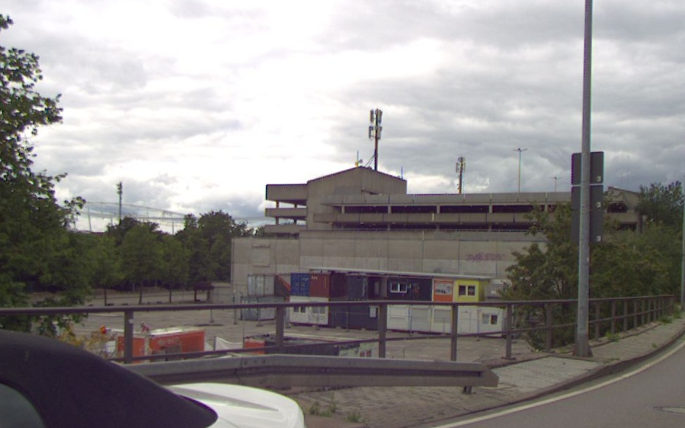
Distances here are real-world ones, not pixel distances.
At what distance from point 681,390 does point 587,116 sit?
5.53 meters

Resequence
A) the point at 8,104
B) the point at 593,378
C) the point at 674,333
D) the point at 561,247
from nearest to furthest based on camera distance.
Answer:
1. the point at 593,378
2. the point at 8,104
3. the point at 674,333
4. the point at 561,247

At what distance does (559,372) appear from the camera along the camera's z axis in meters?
12.3

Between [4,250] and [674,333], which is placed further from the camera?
[674,333]

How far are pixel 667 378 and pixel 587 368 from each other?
126 centimetres

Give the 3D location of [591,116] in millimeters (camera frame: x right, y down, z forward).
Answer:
(4691, -1755, 14930)

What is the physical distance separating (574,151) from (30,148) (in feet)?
39.0

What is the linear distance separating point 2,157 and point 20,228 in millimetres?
2145

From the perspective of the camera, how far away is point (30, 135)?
19.7m

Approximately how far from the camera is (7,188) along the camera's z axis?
1806cm

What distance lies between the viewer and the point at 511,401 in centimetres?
968

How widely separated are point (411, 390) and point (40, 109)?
12363 millimetres

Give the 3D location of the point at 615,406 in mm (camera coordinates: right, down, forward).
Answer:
(3402, 2331, 9603)

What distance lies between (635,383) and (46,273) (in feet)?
39.6

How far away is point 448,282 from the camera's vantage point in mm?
79594

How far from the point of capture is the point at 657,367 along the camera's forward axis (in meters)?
14.7

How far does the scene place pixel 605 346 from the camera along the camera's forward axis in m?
16.8

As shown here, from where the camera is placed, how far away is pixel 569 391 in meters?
10.8

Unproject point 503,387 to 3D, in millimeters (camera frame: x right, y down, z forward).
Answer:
(2216, 2323, 10516)

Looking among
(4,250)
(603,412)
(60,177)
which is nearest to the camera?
(603,412)

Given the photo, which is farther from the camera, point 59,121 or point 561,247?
point 561,247

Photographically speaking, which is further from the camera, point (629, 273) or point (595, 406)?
point (629, 273)

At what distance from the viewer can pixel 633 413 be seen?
9053mm
